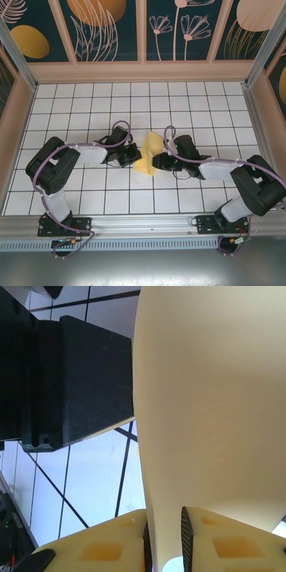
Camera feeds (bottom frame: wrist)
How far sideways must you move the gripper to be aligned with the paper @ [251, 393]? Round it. right 4 centimeters
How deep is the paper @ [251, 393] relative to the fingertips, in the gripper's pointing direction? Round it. 5 centimeters
